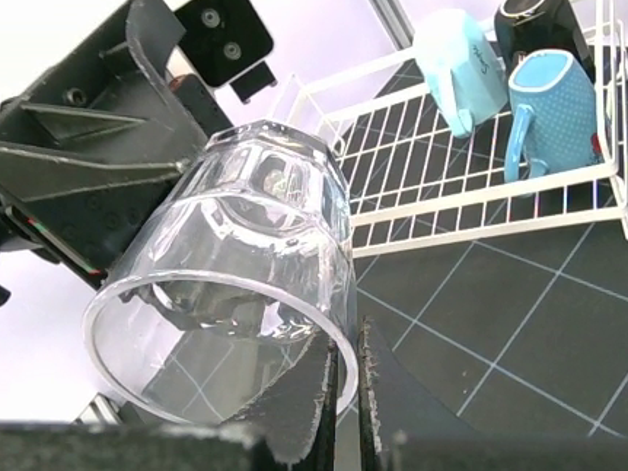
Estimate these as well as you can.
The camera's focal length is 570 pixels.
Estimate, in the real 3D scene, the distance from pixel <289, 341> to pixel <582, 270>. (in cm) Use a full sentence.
A string stretched from pixel <289, 341> to pixel <582, 270> would measure 42.6 cm.

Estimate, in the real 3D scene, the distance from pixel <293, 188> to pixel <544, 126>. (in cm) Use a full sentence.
A string stretched from pixel <293, 188> to pixel <544, 126> would measure 39.1 cm.

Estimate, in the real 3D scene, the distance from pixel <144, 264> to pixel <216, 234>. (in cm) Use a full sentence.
A string stretched from pixel <144, 264> to pixel <216, 234> would measure 1.7 cm.

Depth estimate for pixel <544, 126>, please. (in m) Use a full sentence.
The distance from the camera to pixel <544, 126> is 0.477 m.

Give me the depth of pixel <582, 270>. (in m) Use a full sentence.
In this image, the depth of pixel <582, 270> is roughly 0.505 m.

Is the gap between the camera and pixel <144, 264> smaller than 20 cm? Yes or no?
Yes

